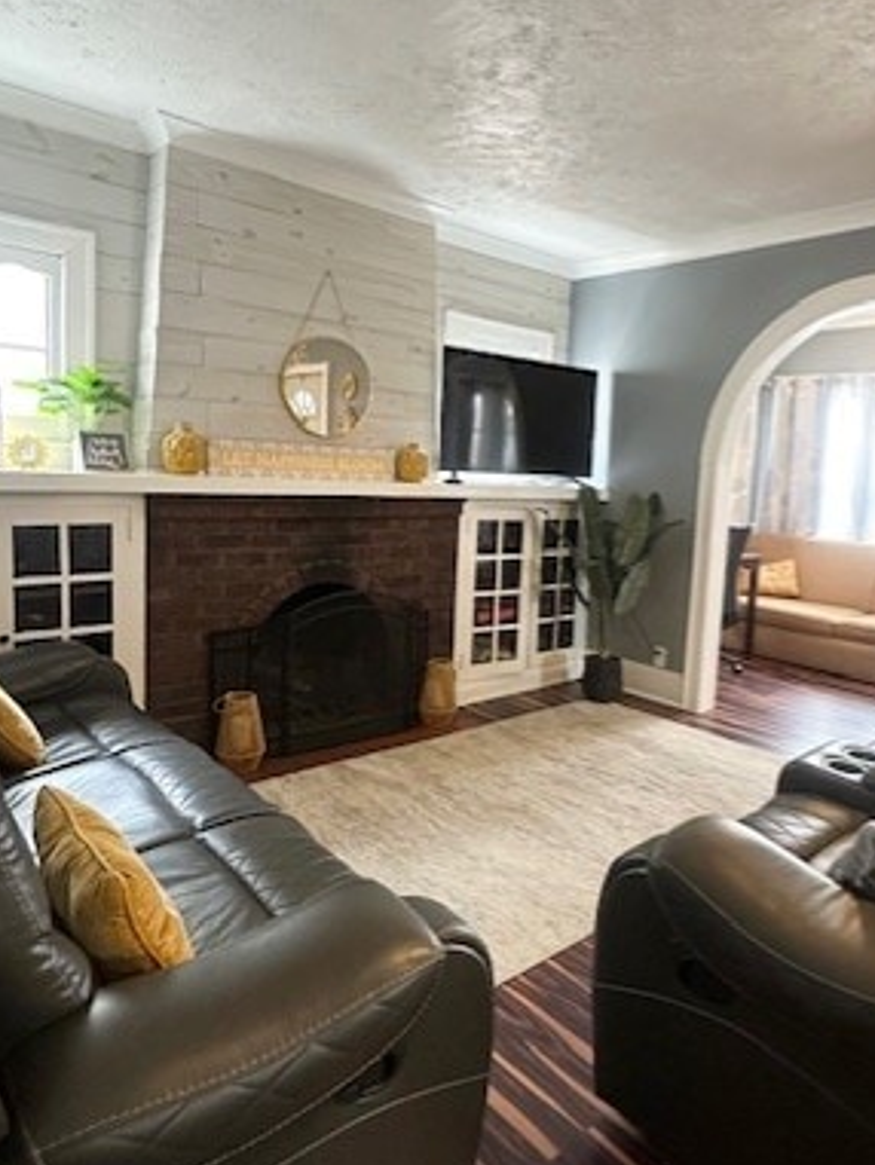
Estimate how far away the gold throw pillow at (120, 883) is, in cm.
110.6
